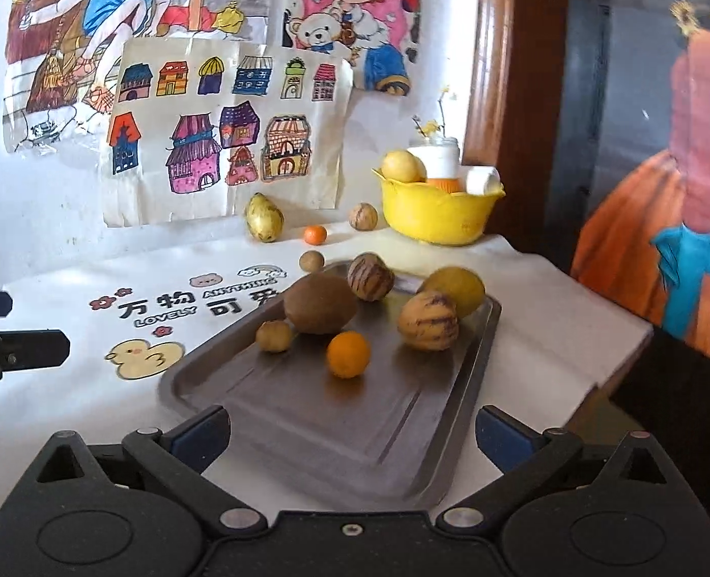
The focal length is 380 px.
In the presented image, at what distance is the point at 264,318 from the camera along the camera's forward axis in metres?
0.33

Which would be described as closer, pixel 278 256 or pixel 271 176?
pixel 278 256

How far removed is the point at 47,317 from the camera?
1.011 feet

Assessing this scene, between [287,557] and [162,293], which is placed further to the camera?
[162,293]

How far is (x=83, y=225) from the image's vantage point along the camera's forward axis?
40.9 centimetres

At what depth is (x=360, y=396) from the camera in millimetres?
266

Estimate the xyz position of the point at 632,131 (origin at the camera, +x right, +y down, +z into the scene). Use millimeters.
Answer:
(539, -320, 551)

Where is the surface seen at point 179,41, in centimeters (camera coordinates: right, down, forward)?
(-21.8, -31.8, 37.0)

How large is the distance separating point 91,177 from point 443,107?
1.929 feet

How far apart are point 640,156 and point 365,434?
0.73 m

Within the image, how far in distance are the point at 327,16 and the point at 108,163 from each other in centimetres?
38.1

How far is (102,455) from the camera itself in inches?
2.63

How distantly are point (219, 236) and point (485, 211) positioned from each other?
39.5cm

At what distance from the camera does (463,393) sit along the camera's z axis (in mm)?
254

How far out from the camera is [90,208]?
16.08 inches

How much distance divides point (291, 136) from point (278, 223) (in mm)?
138

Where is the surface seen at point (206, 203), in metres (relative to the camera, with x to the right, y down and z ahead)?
(-0.210, -0.124, 0.503)

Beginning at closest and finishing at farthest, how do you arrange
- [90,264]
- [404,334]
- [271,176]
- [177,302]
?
[404,334]
[177,302]
[90,264]
[271,176]

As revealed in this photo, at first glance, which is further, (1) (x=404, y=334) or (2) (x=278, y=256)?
(2) (x=278, y=256)

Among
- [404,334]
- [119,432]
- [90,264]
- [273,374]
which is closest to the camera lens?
[119,432]

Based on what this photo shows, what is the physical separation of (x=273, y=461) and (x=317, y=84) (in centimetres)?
51.8

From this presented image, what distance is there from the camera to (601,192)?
64.2cm

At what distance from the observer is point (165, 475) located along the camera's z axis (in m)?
0.06
